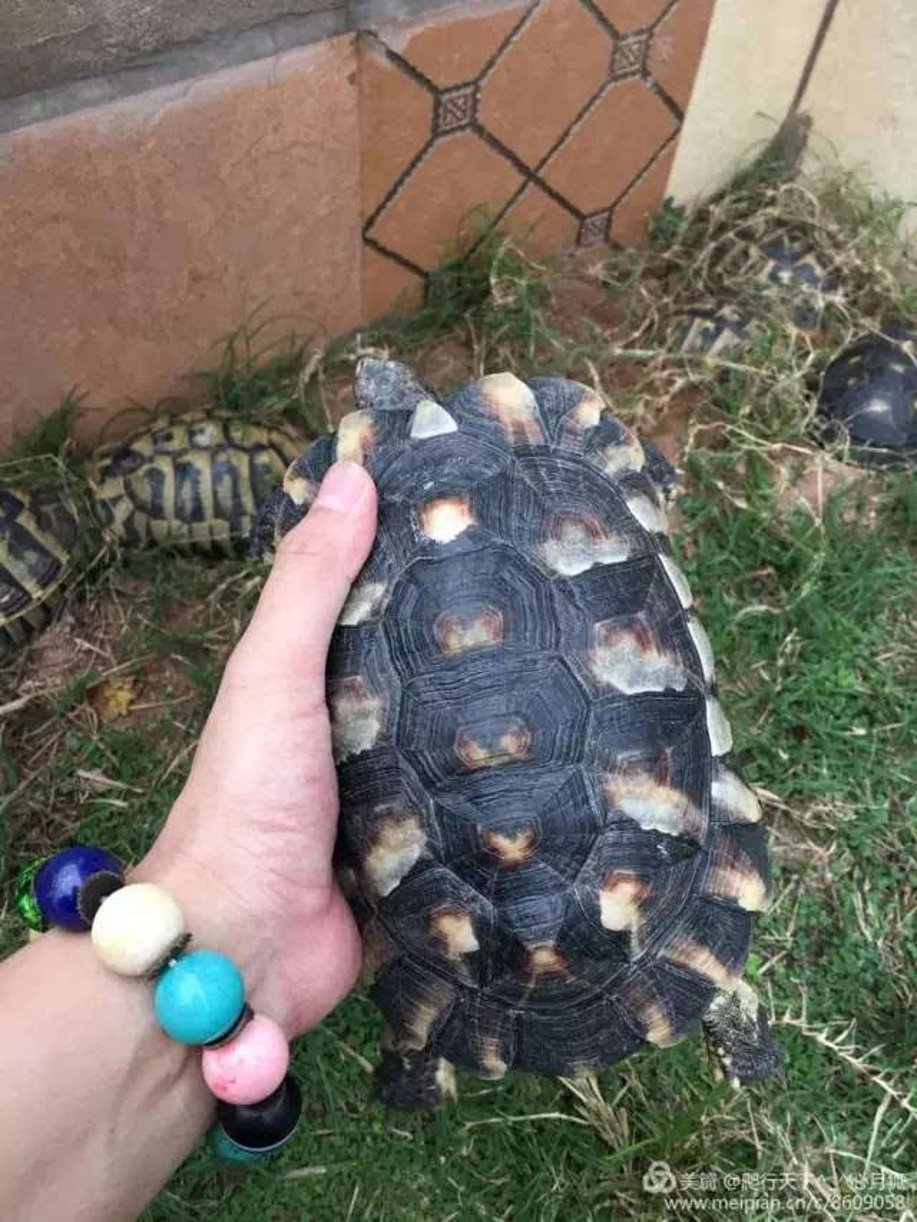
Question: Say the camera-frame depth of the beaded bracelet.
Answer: 33.2 cm

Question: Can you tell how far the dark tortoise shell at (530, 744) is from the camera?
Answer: 34.7 cm

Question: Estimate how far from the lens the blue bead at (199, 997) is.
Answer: 33.2 cm

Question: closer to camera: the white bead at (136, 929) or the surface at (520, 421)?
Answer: The white bead at (136, 929)

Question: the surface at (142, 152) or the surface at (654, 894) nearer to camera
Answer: The surface at (654, 894)

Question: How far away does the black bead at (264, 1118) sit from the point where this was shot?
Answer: 34.9 cm

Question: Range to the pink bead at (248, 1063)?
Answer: 34.2 cm

